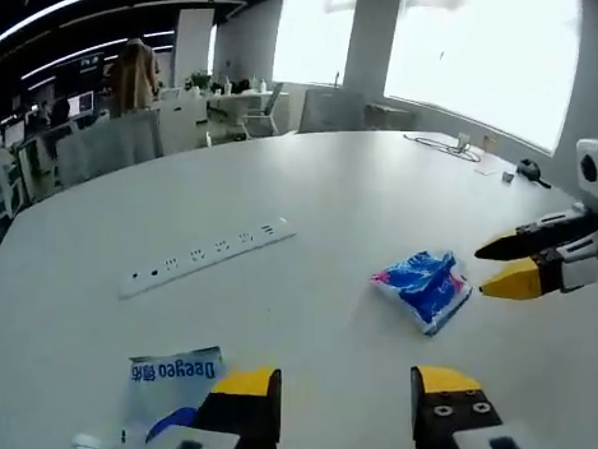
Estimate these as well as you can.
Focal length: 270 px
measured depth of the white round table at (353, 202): 54.9 cm
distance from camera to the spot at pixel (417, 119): 221.6 cm
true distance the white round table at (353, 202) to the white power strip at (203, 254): 31.9 cm
